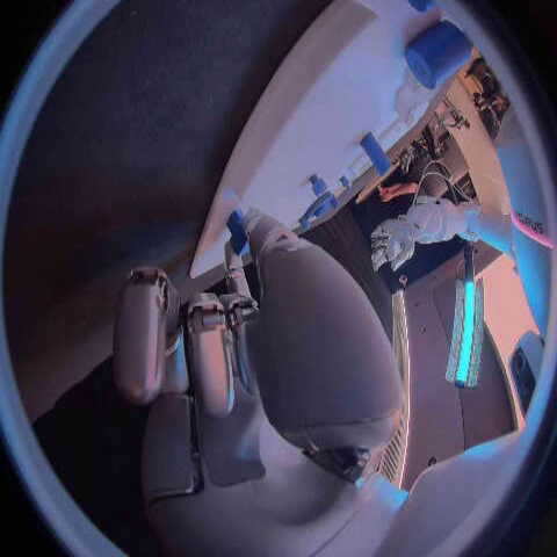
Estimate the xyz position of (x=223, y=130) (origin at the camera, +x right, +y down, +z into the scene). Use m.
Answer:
(-0.025, -0.060, 0.063)

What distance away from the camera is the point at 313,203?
26.7cm

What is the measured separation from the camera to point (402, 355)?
149.3cm

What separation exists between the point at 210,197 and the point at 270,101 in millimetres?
66

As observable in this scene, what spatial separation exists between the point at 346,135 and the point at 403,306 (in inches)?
117.44

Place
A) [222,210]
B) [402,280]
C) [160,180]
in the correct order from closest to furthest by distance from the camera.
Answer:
[160,180] < [222,210] < [402,280]

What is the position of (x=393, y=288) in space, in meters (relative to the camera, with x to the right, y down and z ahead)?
(2.420, 0.161, 2.620)

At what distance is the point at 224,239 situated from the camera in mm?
154

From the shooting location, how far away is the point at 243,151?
7.4 cm

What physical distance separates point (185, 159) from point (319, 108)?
0.231 ft

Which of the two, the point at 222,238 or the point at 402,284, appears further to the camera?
the point at 402,284

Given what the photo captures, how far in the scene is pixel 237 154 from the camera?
76 mm

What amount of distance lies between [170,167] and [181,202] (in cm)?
2.5

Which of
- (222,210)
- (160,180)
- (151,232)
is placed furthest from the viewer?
(222,210)

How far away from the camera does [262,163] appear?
0.07 metres

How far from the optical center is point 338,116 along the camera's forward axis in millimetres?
72

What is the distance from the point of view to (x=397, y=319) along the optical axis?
79.41 inches

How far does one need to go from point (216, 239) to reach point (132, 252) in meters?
0.07

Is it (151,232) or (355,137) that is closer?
(151,232)

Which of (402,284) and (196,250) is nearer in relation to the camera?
(196,250)

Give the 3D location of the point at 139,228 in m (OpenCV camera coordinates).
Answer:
(-0.079, -0.024, 0.071)

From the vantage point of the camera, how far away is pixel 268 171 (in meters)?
0.09

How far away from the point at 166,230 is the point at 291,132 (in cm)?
9.2
